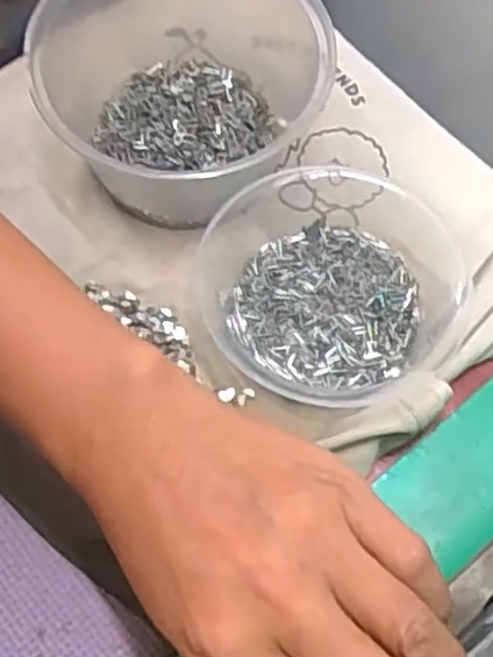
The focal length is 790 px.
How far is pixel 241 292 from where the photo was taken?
1.246ft

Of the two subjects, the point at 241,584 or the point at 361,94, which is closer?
the point at 241,584

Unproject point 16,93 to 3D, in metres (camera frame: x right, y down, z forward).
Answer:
(-0.133, -0.136, 0.457)

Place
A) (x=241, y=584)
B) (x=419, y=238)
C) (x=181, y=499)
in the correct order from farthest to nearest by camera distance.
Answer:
(x=419, y=238)
(x=181, y=499)
(x=241, y=584)

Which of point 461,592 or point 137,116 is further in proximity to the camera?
point 137,116

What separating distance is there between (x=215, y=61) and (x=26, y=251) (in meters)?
0.225

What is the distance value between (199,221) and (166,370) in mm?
164

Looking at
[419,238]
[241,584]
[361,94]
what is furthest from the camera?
[361,94]

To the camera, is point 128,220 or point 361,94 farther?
point 361,94

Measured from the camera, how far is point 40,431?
25.2 cm

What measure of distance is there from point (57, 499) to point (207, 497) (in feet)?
0.467

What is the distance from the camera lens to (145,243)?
406 mm

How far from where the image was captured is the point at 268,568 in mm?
207

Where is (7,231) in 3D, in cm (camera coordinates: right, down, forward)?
(-8.4, -3.4, 27.5)

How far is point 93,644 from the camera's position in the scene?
13.14 inches

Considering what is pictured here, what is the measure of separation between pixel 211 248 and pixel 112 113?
0.097 metres

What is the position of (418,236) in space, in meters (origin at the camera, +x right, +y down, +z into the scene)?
(0.088, -0.047, 0.409)

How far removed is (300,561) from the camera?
21.0 cm

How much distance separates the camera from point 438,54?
0.618 m

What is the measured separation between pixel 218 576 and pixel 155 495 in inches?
1.35

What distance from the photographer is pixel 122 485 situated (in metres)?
0.241

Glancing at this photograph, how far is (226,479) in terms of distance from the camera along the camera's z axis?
0.225m

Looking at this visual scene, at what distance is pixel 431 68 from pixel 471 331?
321 millimetres
